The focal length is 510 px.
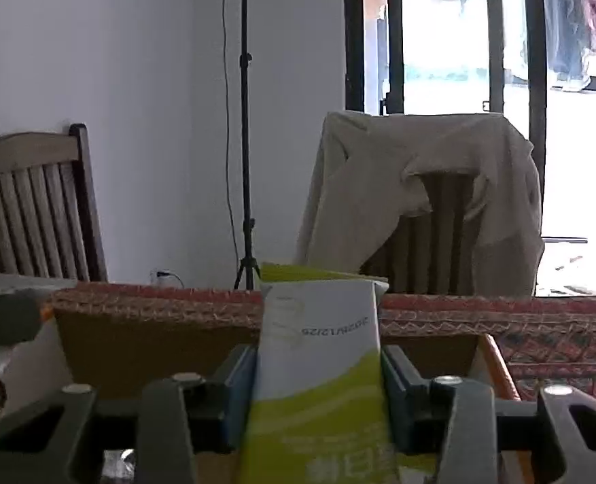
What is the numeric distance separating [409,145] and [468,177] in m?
0.148

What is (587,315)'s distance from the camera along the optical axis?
501mm

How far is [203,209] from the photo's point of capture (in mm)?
1931

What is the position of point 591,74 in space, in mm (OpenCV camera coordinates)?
(2088, -1200, 3029)

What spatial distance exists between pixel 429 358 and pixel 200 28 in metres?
1.784

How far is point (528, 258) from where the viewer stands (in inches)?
39.86

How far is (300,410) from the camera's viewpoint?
4.32 inches

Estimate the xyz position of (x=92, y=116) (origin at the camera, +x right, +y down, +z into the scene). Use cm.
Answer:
(-53.9, -32.5, 121.5)

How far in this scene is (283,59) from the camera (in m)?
1.802

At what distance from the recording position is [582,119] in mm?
3060

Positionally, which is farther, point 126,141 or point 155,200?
point 155,200

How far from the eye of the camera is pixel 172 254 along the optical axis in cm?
175.0

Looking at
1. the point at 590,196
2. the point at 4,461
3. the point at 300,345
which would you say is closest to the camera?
the point at 4,461

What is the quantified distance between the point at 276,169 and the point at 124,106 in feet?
2.155

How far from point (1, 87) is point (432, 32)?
1599mm

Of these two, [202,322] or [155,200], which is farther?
[155,200]

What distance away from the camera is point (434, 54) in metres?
1.870
